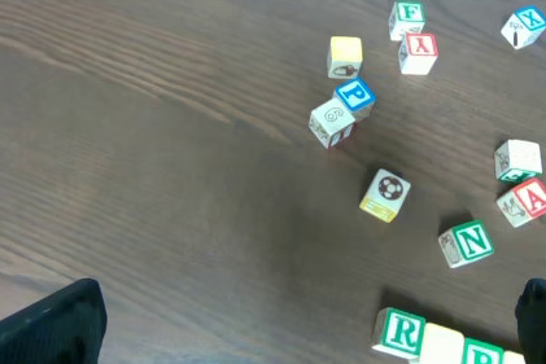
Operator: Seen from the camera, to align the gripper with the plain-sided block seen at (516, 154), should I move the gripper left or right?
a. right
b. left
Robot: a. right
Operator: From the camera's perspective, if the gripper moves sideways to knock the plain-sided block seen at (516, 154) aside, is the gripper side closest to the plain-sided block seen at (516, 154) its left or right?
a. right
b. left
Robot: a. right
